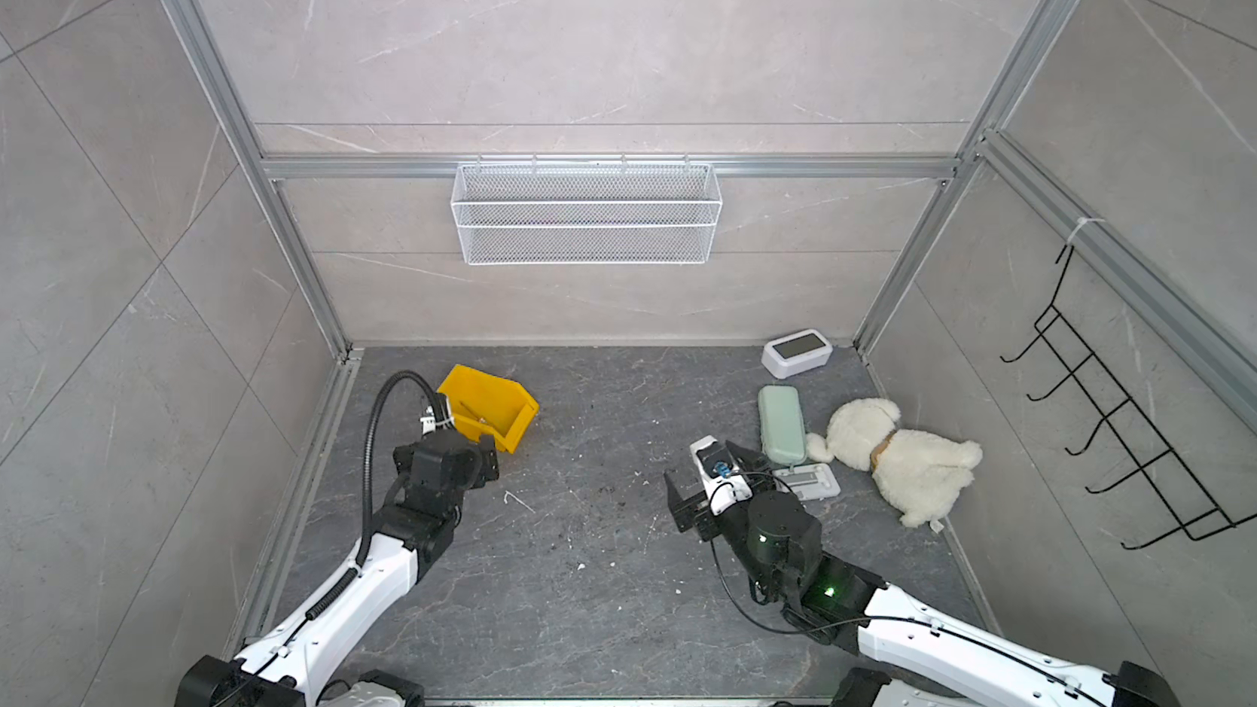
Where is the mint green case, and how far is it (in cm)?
(782, 421), 106.2 cm
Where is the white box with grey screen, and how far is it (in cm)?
(793, 353), 114.5 cm
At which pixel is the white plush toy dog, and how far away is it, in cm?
(921, 474), 91.9 cm
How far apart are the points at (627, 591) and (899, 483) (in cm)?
49.9
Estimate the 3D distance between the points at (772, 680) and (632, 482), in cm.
37.7
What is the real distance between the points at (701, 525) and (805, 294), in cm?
70.1
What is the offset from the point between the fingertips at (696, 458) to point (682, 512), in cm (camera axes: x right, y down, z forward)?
-3.3, 5.9, -7.3
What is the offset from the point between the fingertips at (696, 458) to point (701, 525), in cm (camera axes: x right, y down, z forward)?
-1.1, 7.4, -8.0
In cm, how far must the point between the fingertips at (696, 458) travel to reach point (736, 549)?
15.0
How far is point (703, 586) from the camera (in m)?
0.894
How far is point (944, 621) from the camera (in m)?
0.513
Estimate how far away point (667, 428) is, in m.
1.092
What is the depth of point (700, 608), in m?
0.868
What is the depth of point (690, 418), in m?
1.109
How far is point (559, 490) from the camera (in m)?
1.004
